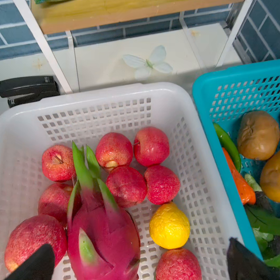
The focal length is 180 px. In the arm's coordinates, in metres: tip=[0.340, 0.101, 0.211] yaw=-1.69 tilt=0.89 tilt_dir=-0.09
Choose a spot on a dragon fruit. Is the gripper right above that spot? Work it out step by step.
Dragon fruit: pixel (104, 241)
Spot straight below the gripper: (139, 242)
Offset right in the picture ≈ -0.036 m
Offset up in the picture ≈ 0.002 m
Picture right, in the arm's axes = (cos(yaw), sin(yaw)) = (cos(-1.69), sin(-1.69)) = (-0.119, -0.993)
Picture up, in the arm's axes = (-sin(yaw), cos(yaw)) = (0.993, -0.119)
Move = offset right × picture right + offset up × picture up = -0.036 × (-0.119, -0.993) + 0.002 × (0.993, -0.119) = (0.006, 0.036) m
New position = tip + move = (0.340, 0.101) + (0.006, 0.036) = (0.346, 0.137) m
Distance to move = √(0.006² + 0.036²) = 0.036 m
Lined up (within 0.02 m)? 0.036 ≥ 0.02, so no
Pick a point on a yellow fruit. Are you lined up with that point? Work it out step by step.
Yellow fruit: pixel (168, 226)
Spot straight below the gripper: (139, 242)
Offset right in the picture ≈ 0.037 m
Offset up in the picture ≈ 0.016 m
Picture right, in the arm's axes = (cos(yaw), sin(yaw)) = (cos(-1.69), sin(-1.69)) = (-0.119, -0.993)
Picture up, in the arm's axes = (-sin(yaw), cos(yaw)) = (0.993, -0.119)
Move = offset right × picture right + offset up × picture up = 0.037 × (-0.119, -0.993) + 0.016 × (0.993, -0.119) = (0.011, -0.039) m
New position = tip + move = (0.340, 0.101) + (0.011, -0.039) = (0.351, 0.062) m
Distance to move = √(0.011² + (-0.039)²) = 0.041 m
Lined up (within 0.02 m)? 0.041 ≥ 0.02, so no
